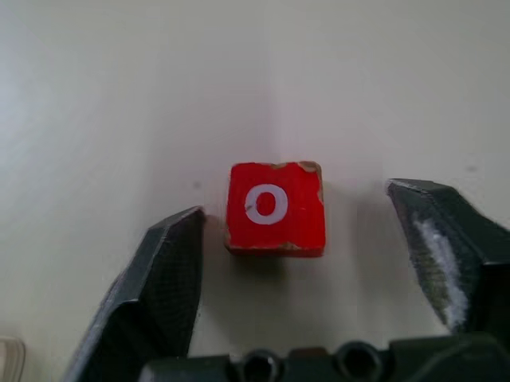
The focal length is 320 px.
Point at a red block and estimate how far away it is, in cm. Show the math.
Pixel: (275, 207)
Endpoints: (227, 209), (323, 209)
Span in pixels = 323 - 227 = 96 px
Actual span ≈ 3.0 cm
Depth = focal length × actual span / span in pixels = 320 × 3.0 / 96 = 10.0 cm
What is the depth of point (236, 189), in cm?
10.1
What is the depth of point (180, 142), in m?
0.124
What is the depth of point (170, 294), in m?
0.073
